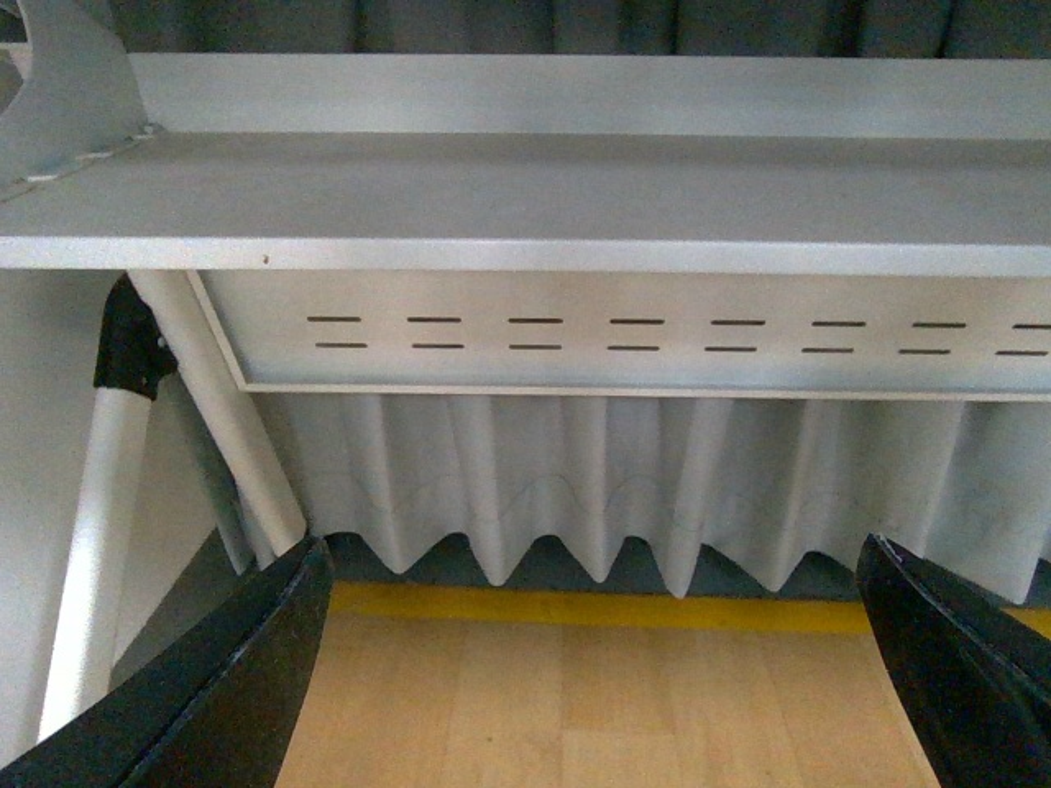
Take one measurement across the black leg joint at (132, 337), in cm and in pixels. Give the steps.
Actual span ≈ 4.9 cm
Edge pixels: (100, 332), (165, 342)
Span in pixels = √((165 - 100)² + (342 - 332)²) = 66 px
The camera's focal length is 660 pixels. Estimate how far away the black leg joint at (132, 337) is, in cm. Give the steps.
Depth = focal length · actual span / span in pixels = 660 · 4.9 / 66 = 49.0 cm
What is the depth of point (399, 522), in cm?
75.1
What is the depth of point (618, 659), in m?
0.752
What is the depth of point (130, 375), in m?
0.502
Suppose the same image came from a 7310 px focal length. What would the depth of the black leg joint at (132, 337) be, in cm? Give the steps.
Depth = focal length · actual span / span in pixels = 7310 · 4.9 / 66 = 542.7 cm
